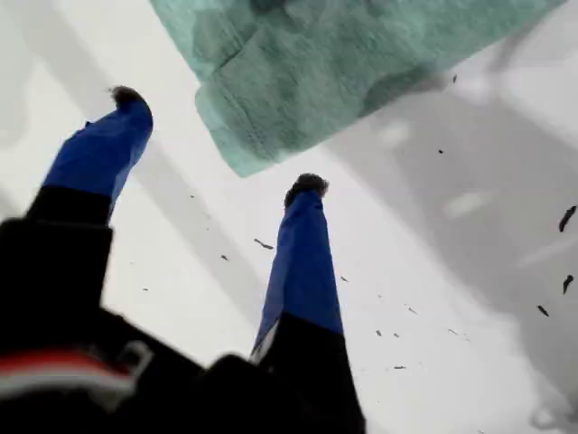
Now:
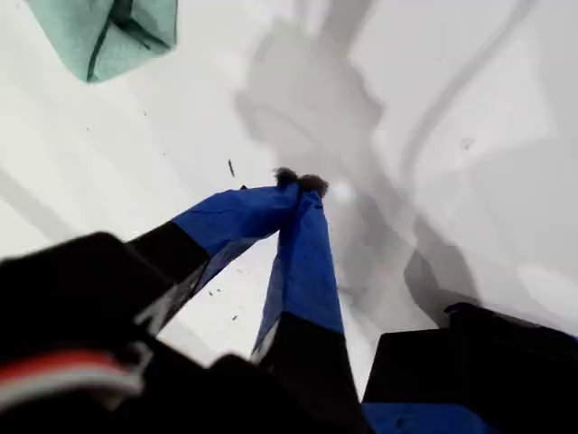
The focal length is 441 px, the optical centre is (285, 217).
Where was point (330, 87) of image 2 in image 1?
out of view
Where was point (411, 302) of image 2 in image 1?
out of view
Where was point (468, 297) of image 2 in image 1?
out of view
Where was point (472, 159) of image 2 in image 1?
out of view
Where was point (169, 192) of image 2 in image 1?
[420, 262]
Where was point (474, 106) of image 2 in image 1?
out of view
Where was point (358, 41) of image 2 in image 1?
out of view
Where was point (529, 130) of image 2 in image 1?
out of view
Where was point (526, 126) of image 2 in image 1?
out of view
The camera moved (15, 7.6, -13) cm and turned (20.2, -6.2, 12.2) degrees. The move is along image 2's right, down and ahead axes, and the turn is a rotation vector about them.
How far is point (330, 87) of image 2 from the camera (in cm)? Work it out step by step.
Match in image 1: out of view, so can't triangulate
Depth by eye: about 21.8 cm
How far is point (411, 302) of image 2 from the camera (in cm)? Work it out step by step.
Match in image 1: out of view, so can't triangulate
Depth by eye: about 24.7 cm
